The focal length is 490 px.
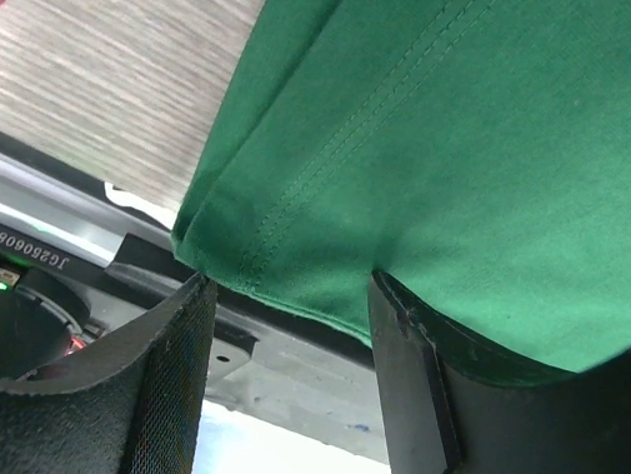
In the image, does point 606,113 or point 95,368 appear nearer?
point 95,368

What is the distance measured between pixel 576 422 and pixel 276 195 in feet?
0.32

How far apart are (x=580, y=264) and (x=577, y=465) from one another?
0.10 meters

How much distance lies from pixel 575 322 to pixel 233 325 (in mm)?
131

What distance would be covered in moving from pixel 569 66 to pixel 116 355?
0.335 ft

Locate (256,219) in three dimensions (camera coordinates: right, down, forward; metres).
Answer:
(-0.017, -0.005, 0.142)

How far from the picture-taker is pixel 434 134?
114 mm

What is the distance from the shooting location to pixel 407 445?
0.351 feet

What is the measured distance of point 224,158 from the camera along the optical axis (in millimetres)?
129

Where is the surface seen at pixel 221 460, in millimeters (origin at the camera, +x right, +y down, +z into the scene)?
(-70, 166, 367)

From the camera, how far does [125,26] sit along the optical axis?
0.10m

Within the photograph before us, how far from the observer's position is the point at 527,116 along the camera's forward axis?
4.23 inches

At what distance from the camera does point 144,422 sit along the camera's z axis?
8.5 cm

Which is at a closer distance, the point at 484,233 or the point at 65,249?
the point at 484,233

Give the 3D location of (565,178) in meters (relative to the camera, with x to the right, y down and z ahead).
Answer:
(0.061, -0.014, 0.119)

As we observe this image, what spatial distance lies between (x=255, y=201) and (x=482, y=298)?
79 millimetres

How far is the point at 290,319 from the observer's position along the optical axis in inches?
8.22

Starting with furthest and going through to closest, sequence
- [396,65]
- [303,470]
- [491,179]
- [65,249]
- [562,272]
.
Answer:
1. [303,470]
2. [65,249]
3. [562,272]
4. [491,179]
5. [396,65]

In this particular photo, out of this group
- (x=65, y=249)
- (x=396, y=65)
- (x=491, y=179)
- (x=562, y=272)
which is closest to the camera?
(x=396, y=65)

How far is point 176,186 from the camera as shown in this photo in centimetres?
14.4

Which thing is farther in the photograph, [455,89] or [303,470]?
[303,470]

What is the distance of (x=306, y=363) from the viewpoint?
22.8 cm

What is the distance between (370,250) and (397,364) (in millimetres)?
43
